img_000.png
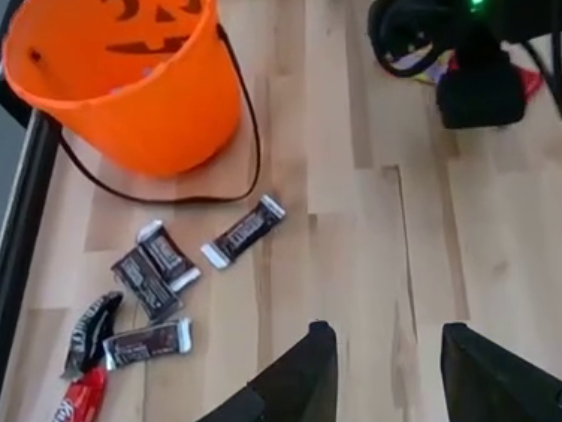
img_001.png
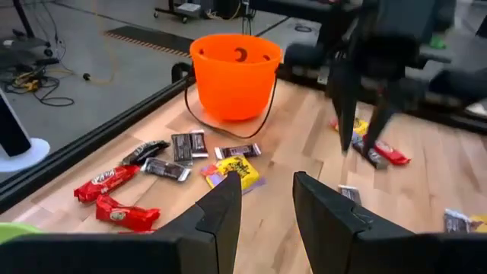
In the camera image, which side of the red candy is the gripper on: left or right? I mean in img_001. Right.
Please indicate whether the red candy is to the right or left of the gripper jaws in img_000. Left.
